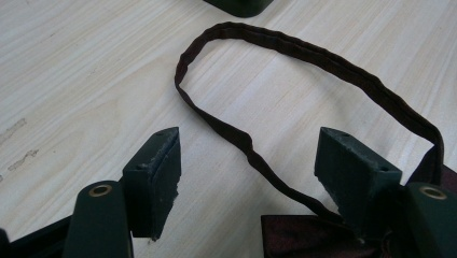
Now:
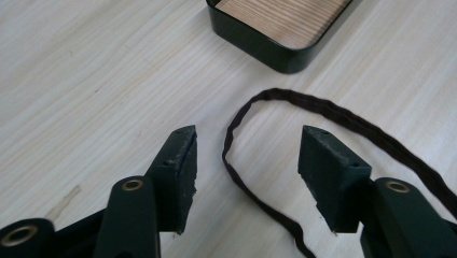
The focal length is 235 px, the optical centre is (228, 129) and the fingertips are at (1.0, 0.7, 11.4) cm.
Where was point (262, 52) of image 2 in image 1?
[220, 0]
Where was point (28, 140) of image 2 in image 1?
out of view
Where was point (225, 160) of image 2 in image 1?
[179, 87]
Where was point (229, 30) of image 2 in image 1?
out of view
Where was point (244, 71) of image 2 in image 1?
[202, 16]
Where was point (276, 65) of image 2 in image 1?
[232, 10]
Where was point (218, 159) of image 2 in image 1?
[172, 89]
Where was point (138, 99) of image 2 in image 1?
[95, 41]
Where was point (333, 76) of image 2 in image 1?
[287, 19]
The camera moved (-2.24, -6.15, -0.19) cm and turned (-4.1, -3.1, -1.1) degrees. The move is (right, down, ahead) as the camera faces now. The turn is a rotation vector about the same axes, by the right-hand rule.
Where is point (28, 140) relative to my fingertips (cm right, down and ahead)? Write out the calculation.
Match in image 1: out of view, so can't triangulate
Estimated depth ≈ 18.0 cm
Right of the camera ≈ -15.5 cm
Down from the camera ≈ 0.9 cm
From the fingertips = (right, down, depth) - fingertips = (-15.5, 0.9, 18.0) - (1.0, 0.7, 11.4) = (-16.5, 0.2, 6.6) cm
Would the fingertips close on that exact spot? no
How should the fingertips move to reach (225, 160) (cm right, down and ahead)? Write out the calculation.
Match in image 1: (179, 87)
Lens distortion: small
With the camera's turn undone = (179, 87) rotated by (4.1, 3.1, 1.1) degrees = (192, 69)
Shift in y = 69 - 160 = -91 px
Pixels from centre = 69 - 129 = -60 px
Depth = (focal length · move down - pixels from centre · move ahead) / shift = (235 · (-6.15) - (-60) · (-0.19)) / (-91) = (-1445.25 - 11.4) / (-91) = -1456.65 / (-91) = 16.0 cm
Right of the camera = (x - centre x) · depth / focal length = (225 - 228) · 16.0 / 235 = -0.2 cm
Down from the camera = (y - centre y) · depth / focal length = (160 - 129) · 16.0 / 235 = 2.1 cm
From the fingertips = (right, down, depth) - fingertips = (-0.2, 2.1, 16.0) - (1.0, 0.7, 11.4) = (-1.2, 1.4, 4.6) cm
Would the fingertips close on that exact spot? no
